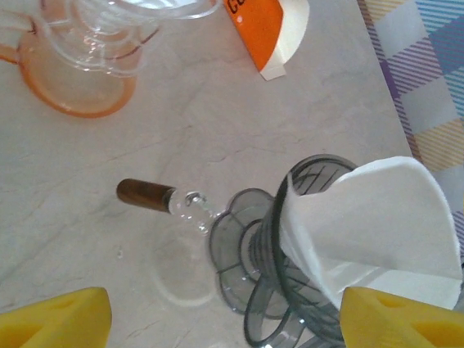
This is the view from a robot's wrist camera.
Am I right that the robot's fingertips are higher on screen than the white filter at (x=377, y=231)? no
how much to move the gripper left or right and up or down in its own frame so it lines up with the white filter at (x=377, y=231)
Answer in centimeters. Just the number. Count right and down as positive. (9.4, 4.0)
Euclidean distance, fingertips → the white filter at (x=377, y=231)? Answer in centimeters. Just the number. 13.9
